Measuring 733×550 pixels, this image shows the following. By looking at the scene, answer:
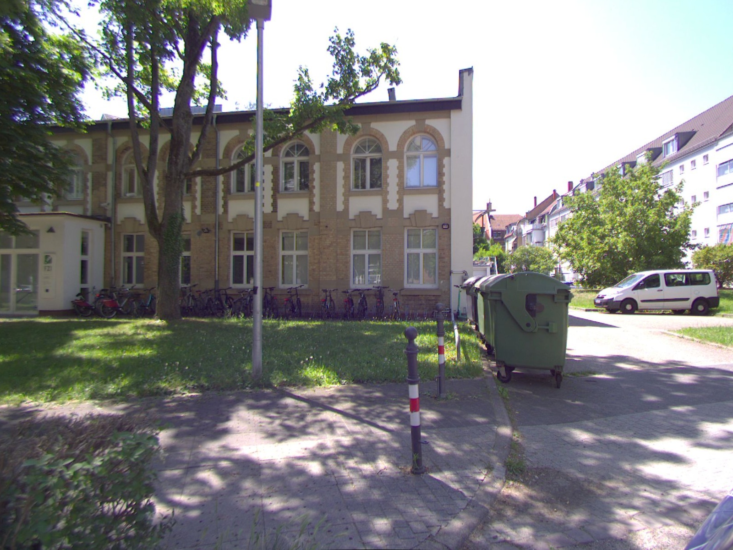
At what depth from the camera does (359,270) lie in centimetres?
1801

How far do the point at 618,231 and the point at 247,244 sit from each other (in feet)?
74.6

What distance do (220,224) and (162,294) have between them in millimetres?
6535

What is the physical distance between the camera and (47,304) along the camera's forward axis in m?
17.4

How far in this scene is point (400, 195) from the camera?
55.7 ft

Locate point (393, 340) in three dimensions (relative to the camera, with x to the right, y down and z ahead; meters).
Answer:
(0.53, 1.23, 8.93)

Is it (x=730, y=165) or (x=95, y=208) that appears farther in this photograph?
(x=730, y=165)

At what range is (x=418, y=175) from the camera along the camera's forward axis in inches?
690

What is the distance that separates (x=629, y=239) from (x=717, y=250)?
10006 millimetres

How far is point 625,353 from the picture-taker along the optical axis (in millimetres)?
8296

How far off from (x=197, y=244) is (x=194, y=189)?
2181 mm

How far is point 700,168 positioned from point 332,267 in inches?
1534

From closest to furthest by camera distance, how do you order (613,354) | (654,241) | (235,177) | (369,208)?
1. (613,354)
2. (369,208)
3. (235,177)
4. (654,241)

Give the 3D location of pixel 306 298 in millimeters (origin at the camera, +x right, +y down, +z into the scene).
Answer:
(-2295, 870, 17629)

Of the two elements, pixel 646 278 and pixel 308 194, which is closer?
pixel 308 194

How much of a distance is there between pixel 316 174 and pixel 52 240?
10.2 metres

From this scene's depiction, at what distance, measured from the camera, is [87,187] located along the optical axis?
1948 centimetres

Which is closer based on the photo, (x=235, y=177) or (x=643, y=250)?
(x=235, y=177)

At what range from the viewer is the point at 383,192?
1711cm

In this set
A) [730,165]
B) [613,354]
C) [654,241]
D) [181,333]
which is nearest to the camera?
[613,354]

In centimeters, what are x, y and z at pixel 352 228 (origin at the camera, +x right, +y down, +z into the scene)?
(-53, -174, 1758)

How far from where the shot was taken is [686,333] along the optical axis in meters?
10.4

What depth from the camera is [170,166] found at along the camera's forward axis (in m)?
12.2
